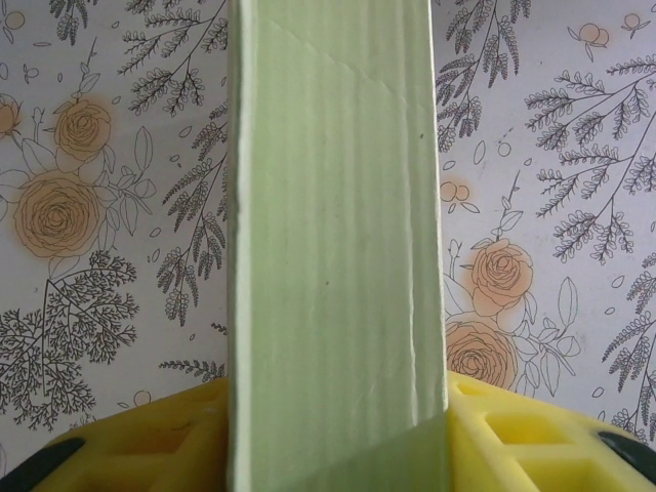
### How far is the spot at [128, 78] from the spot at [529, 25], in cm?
About 18.9 cm, straight-line.

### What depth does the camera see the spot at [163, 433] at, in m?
It's 0.072 m away.

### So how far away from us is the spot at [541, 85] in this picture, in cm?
Maybe 18.1 cm.

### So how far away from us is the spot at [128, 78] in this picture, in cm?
Somewhere near 18.6 cm.

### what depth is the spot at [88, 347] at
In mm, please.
173 mm from the camera.

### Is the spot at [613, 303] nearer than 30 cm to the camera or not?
yep

